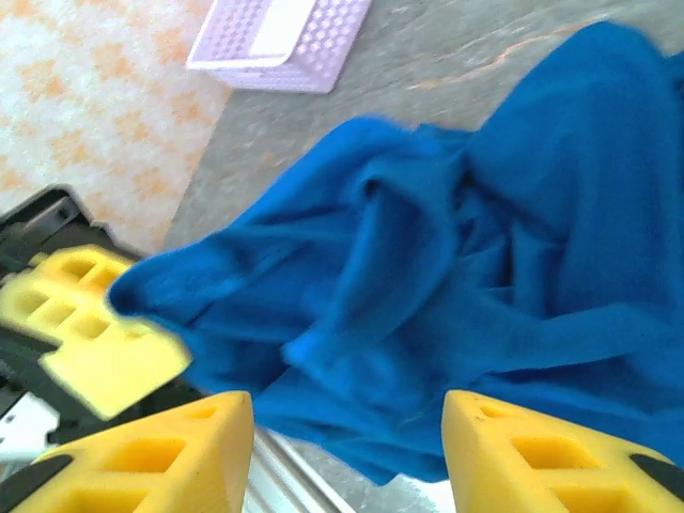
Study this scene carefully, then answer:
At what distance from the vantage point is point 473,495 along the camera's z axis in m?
0.073

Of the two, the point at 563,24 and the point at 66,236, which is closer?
the point at 66,236

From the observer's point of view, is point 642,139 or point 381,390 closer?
point 381,390

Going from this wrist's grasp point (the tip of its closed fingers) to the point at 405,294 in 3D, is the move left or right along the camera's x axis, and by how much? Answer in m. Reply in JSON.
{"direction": "right", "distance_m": 0.018}

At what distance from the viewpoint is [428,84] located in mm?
430

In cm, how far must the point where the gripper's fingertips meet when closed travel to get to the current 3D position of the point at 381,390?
5.9

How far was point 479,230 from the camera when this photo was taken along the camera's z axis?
1.005 ft

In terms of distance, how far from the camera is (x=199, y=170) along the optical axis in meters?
0.671

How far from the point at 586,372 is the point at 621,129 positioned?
0.490 ft

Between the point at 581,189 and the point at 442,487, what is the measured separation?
0.234 meters

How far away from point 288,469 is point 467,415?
38.1 centimetres

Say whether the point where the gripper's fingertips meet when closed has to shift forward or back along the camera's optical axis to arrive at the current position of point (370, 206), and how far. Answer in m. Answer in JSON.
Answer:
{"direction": "forward", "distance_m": 0.025}

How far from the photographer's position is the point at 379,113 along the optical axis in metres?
0.460

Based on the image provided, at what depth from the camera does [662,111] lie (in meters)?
0.245

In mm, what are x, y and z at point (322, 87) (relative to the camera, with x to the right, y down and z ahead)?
(-30, -203, 511)

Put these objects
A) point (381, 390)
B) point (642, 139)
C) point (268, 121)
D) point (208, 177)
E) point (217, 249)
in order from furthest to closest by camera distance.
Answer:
point (208, 177)
point (268, 121)
point (642, 139)
point (381, 390)
point (217, 249)

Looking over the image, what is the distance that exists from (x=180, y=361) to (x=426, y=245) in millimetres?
90

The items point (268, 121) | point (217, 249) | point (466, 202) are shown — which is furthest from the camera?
point (268, 121)

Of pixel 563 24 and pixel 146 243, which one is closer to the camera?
pixel 563 24

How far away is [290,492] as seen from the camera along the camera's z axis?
39.4 centimetres

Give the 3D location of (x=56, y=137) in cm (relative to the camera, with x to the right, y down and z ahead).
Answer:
(-41.0, -16.3, 58.4)

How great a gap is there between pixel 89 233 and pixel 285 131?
42.4cm

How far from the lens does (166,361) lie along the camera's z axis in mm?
139

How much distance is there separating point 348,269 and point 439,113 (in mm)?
331

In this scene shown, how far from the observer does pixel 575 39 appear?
0.285 meters

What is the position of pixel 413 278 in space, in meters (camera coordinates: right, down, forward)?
(0.021, 0.008, 0.131)

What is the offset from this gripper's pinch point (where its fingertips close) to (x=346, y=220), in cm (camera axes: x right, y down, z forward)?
(0.0, -4.5, 3.8)
